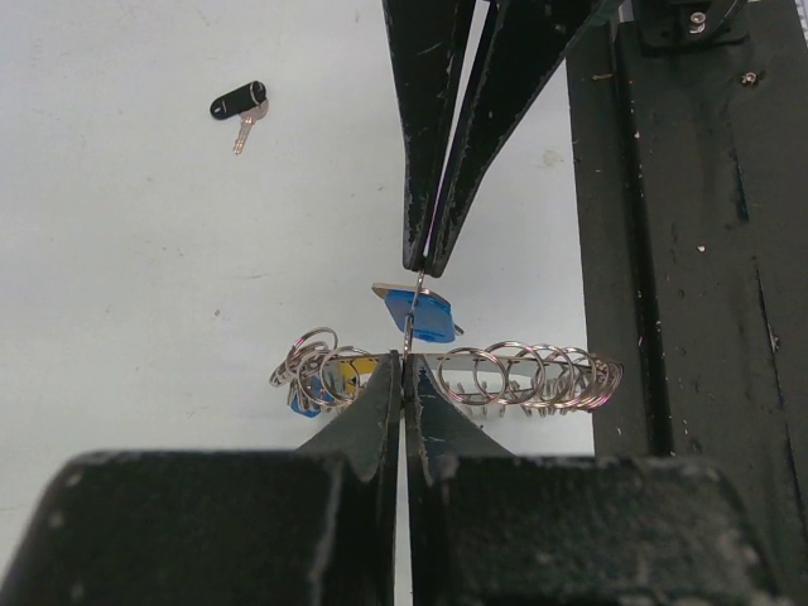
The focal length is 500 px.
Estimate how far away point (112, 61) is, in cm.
43.2
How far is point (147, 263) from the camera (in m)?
0.365
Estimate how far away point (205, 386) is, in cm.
32.9
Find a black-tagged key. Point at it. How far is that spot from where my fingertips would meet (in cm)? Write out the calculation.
Where the fingertips would meet: at (402, 365), depth ≈ 14.9 cm
Black-tagged key: at (250, 95), depth ≈ 38.7 cm
Ahead = object depth - fingertip depth = 38.7 - 14.9 = 23.8 cm
Right of the fingertips ≈ -12.3 cm
Down from the fingertips ≈ -18.5 cm
Distance = sqrt(ahead^2 + right^2 + down^2) = sqrt(23.8^2 + (-12.3)^2 + (-18.5)^2) = 32.6 cm
